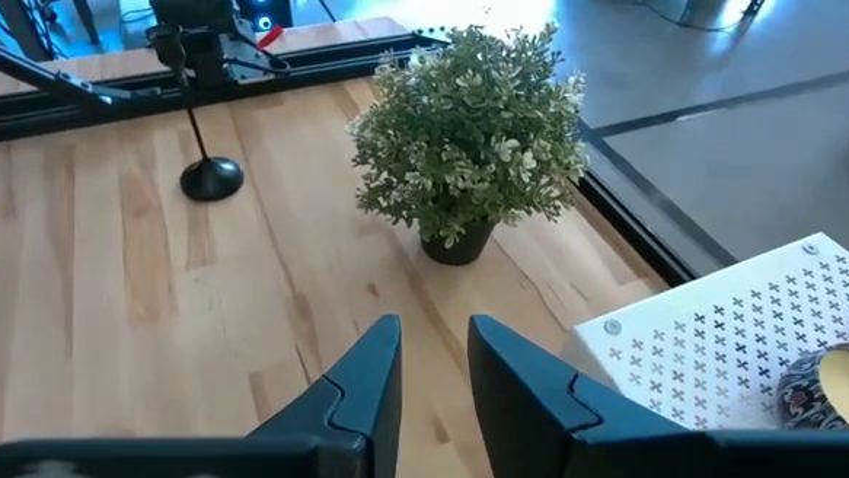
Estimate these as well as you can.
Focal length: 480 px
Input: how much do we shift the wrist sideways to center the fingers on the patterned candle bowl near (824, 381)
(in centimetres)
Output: right by 18.8 cm
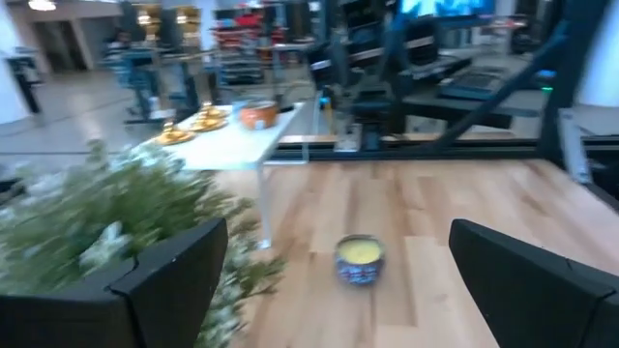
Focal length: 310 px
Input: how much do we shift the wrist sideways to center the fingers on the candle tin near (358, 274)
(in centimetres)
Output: right by 4.7 cm
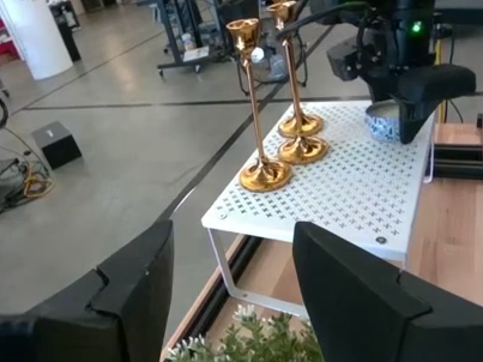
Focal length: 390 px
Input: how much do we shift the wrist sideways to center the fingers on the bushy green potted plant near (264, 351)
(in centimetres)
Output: right by 3.5 cm
